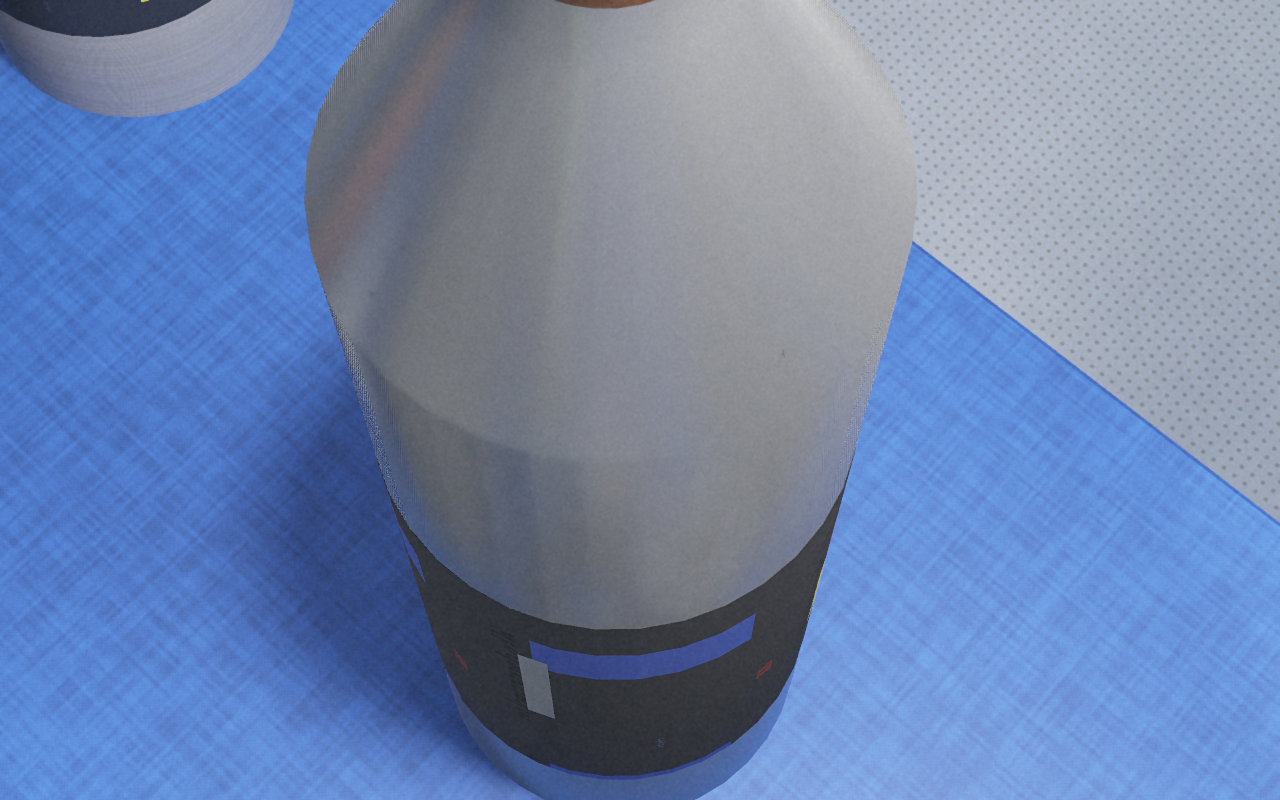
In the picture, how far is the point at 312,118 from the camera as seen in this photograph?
0.556 metres

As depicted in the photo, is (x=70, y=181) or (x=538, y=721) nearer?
(x=538, y=721)

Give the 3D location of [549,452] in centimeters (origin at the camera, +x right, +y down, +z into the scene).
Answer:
(-1.2, 0.7, 26.4)

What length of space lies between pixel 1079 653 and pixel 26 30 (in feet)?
1.053

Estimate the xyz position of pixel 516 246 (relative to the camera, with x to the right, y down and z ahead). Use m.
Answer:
(-0.015, -0.019, 0.245)

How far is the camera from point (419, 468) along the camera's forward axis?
29.7 centimetres

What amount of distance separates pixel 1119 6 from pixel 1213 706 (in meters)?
1.141

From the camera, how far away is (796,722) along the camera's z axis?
486mm

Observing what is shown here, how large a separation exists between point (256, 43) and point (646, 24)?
35.6cm

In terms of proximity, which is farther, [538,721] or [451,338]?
[538,721]

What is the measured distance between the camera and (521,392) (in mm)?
258

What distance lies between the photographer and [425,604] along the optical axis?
15.77 inches

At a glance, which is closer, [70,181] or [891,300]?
[891,300]

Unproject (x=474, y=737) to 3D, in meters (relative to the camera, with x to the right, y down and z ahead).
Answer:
(-0.040, 0.082, 0.479)

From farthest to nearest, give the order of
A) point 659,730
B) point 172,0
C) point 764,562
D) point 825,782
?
1. point 172,0
2. point 825,782
3. point 659,730
4. point 764,562

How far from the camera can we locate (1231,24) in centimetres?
153.1

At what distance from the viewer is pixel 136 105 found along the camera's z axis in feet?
1.805

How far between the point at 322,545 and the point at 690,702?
14.9 centimetres

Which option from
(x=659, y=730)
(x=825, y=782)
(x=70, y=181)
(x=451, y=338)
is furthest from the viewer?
(x=70, y=181)

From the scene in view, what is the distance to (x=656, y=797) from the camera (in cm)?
46.2

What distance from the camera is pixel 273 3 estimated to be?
0.554 meters

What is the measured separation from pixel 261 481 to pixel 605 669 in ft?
0.596

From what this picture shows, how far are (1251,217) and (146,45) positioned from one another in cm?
110.6
